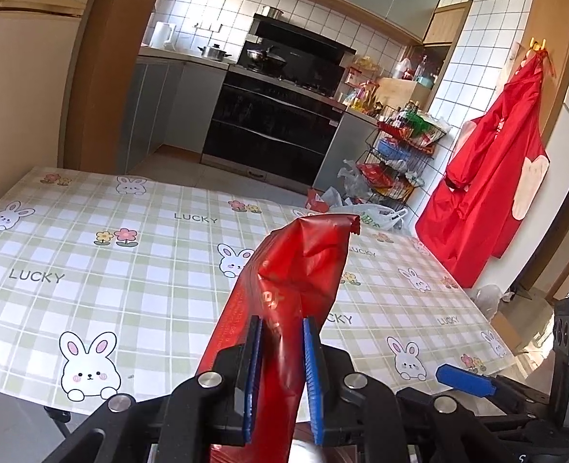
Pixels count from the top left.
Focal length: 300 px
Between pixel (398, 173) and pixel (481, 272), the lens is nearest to pixel (481, 272).
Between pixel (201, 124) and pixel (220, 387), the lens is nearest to pixel (220, 387).
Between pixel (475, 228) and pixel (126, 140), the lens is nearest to pixel (475, 228).
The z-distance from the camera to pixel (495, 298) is 115 cm.
